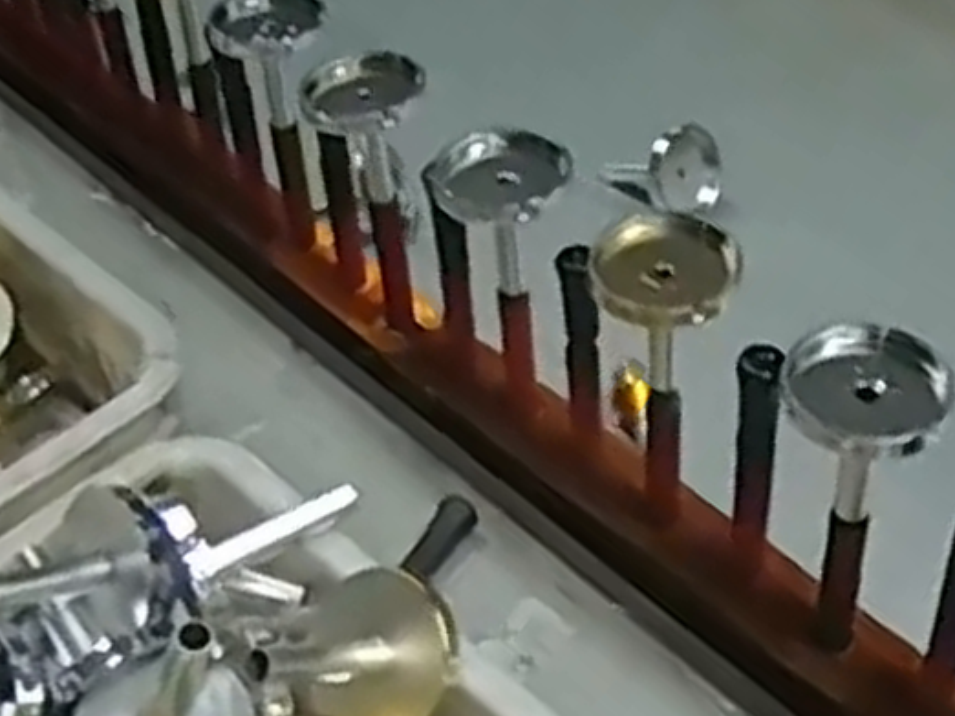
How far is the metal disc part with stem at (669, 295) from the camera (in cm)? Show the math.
Edge pixels: (736, 243), (649, 386)
Physical span ≈ 7.5 cm
Span in the image = √((736 − 649)² + (386 − 243)²) = 167 px
Focal length ≈ 1360 px
Distance = focal length × physical span ÷ span in the image = 1360 × 7.5 ÷ 167 = 61.1 cm
